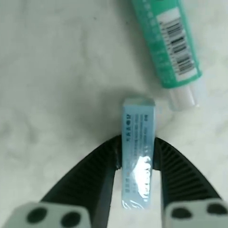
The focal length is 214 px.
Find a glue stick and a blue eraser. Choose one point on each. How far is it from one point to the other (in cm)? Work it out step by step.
Glue stick: pixel (169, 43), depth ≈ 10.1 cm
Blue eraser: pixel (138, 118), depth ≈ 11.3 cm
Gap in the image plane ≈ 3.9 cm
Depth gap = 11.3 - 10.1 = 1.2 cm
Total distance = √(gap in the image plane² + depth gap²) = √(3.9² + 1.2²) = 4.1 cm
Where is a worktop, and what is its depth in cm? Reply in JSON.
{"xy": [43, 71], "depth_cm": 11.0}
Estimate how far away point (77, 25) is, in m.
0.106
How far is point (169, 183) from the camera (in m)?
0.089
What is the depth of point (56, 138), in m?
0.118
